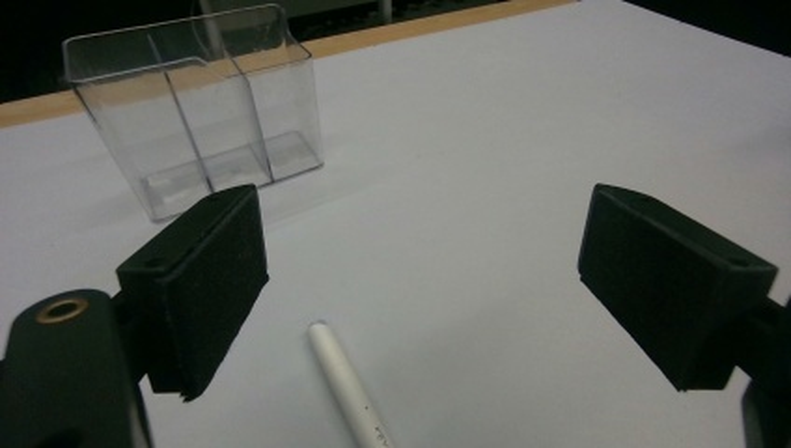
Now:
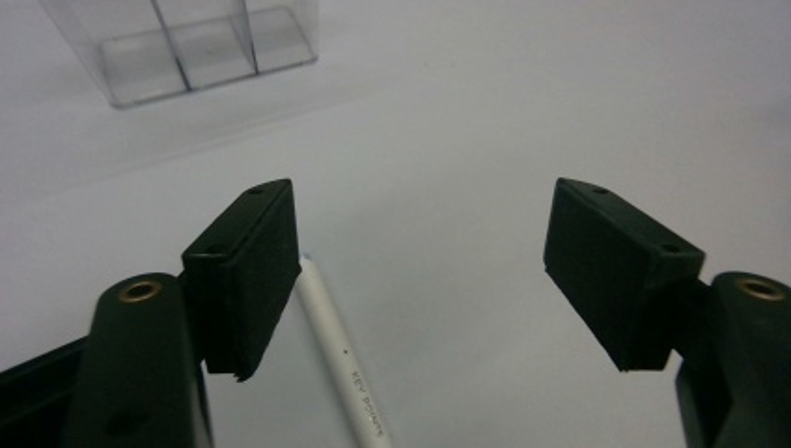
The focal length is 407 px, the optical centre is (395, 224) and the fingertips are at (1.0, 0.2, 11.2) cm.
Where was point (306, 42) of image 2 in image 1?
[313, 153]
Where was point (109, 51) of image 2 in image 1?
[153, 182]
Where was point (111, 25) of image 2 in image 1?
[156, 163]
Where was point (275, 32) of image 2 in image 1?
[287, 150]
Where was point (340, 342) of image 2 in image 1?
[359, 399]
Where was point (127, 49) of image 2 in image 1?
[168, 178]
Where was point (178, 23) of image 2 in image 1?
[209, 154]
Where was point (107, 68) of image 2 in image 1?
[150, 194]
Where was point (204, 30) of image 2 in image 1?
[230, 156]
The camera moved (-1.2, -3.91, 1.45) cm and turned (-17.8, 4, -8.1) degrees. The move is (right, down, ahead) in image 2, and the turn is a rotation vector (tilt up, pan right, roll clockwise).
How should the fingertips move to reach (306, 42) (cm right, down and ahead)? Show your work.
Same point in image 1: (313, 153)
Lens distortion: small
With the camera's turn undone = (313, 153) rotated by (17.8, -4, 8.1) degrees = (293, -7)
Disparity in y = -7 - 42 = -49 px
Pixels from centre = -7 - 224 = -231 px
Depth = (focal length * move down - pixels from centre * move ahead) / disparity = (407 * (-3.91) - (-231) * 1.45) / (-49) = (-1591.37 - (-334.95)) / (-49) = -1256.42 / (-49) = 25.6 cm
Right of the camera = (x - centre x) * depth / focal length = (306 - 395) * 25.6 / 407 = -5.6 cm
Down from the camera = (y - centre y) * depth / focal length = (42 - 224) * 25.6 / 407 = -11.4 cm
From the fingertips = (right, down, depth) - fingertips = (-5.6, -11.4, 25.6) - (1.0, 0.2, 11.2) = (-6.6, -11.6, 14.4) cm
Between the fingers? no
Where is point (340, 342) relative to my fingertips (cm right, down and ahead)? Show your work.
Same point in image 1: (359, 399)
Lens distortion: small
With the camera's turn undone = (359, 399) rotated by (17.8, -4, 8.1) degrees = (320, 256)
Disparity in y = 256 - 342 = -86 px
Pixels from centre = 256 - 224 = 32 px
Depth = (focal length * move down - pixels from centre * move ahead) / disparity = (407 * (-3.91) - 32 * 1.45) / (-86) = (-1591.37 - 46.4) / (-86) = -1637.77 / (-86) = 19.0 cm
Right of the camera = (x - centre x) * depth / focal length = (340 - 395) * 19.0 / 407 = -2.6 cm
Down from the camera = (y - centre y) * depth / focal length = (342 - 224) * 19.0 / 407 = 5.5 cm
From the fingertips = (right, down, depth) - fingertips = (-2.6, 5.5, 19.0) - (1.0, 0.2, 11.2) = (-3.6, 5.3, 7.8) cm
Between the fingers? no
